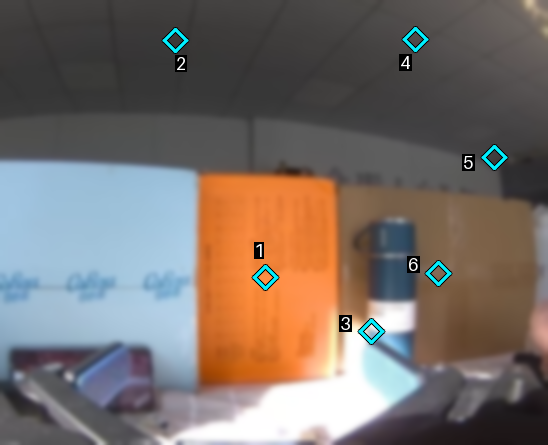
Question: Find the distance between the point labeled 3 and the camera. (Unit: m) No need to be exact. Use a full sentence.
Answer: The estimated depth of the point labeled 3 from the camera is 0.4 m.

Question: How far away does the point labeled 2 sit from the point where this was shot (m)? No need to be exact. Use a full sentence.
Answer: The depth of the point labeled 2 is 2.5 m.

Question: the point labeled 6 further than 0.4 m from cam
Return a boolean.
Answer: true

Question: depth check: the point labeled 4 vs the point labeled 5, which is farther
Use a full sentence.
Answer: Between the point labeled 4 and the point labeled 5, the greater distance from the camera belongs to the point labeled 5.

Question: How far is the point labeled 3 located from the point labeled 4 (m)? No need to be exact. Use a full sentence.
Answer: The actual distance between the point labeled 3 and the point labeled 4 is close to 2.8 m.

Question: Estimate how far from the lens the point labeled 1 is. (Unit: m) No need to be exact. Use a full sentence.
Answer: Along the camera's viewing axis, the point labeled 1 is 0.5 m out.

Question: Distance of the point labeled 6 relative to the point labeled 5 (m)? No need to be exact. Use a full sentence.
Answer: Taking depth into account, the point labeled 5 and the point labeled 6 are 5.6 m apart.

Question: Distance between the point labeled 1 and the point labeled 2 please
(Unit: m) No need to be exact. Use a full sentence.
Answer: The direct distance between the point labeled 1 and the point labeled 2 works out to 2.6 m.

